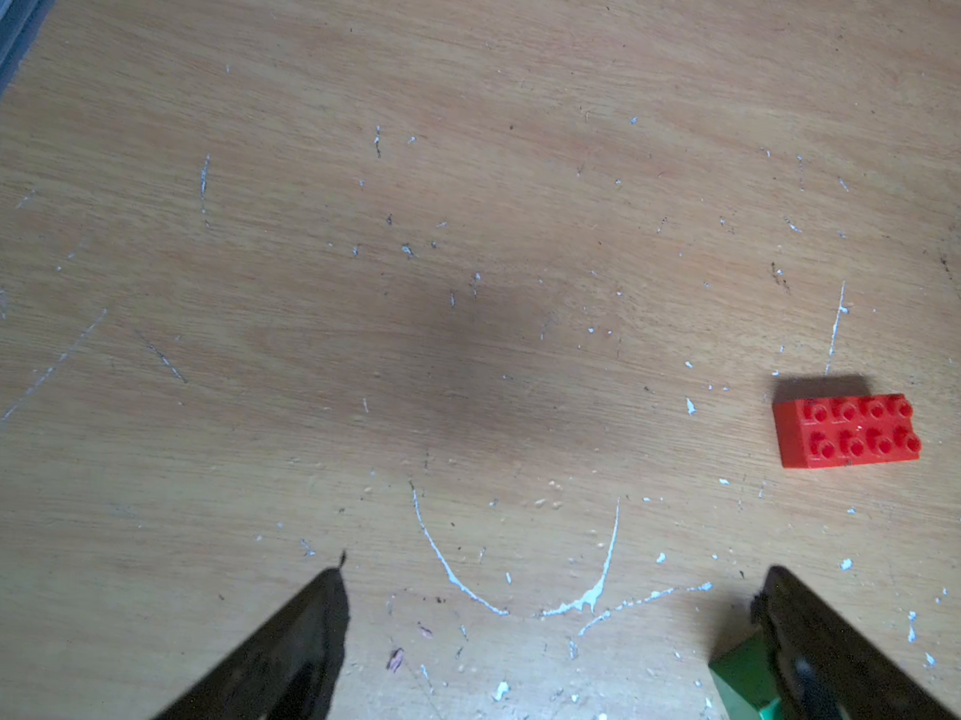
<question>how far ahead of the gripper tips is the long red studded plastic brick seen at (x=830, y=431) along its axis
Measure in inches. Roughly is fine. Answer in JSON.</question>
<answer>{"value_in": 4}</answer>
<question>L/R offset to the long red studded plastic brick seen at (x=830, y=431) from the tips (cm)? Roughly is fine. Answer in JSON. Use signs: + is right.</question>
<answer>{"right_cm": 14}</answer>
